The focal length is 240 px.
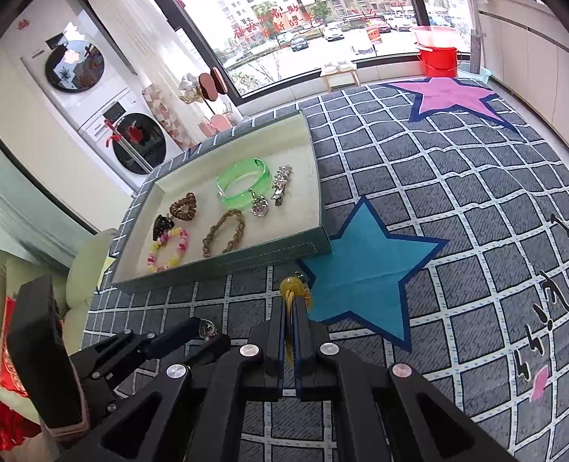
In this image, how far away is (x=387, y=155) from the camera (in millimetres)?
227

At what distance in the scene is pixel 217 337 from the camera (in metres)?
0.161

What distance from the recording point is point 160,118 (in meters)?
1.533

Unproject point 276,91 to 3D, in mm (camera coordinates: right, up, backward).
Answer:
(-70, 1171, -1736)

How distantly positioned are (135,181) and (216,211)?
1.421 metres

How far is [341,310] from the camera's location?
0.156 m

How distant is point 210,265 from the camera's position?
0.650 feet

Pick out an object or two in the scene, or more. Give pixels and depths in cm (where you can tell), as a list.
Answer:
- blue star (369,266): 16.7 cm
- pink star (449,96): 24.7 cm
- teal tray (253,257): 18.8 cm
- yellow cord bracelet (292,287)
- red bucket (438,60)

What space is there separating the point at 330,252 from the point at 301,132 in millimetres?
189

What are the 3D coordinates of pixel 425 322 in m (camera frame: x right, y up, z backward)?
(0.093, -0.059, -0.126)

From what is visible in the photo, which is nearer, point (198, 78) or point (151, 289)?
point (151, 289)

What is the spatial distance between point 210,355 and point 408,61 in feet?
6.930

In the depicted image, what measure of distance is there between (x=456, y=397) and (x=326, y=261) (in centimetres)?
14.2

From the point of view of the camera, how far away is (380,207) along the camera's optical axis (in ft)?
0.633

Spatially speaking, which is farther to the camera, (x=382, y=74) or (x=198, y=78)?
(x=382, y=74)

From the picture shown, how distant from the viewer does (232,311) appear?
0.629ft

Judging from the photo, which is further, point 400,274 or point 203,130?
point 203,130

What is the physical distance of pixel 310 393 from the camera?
0.207ft
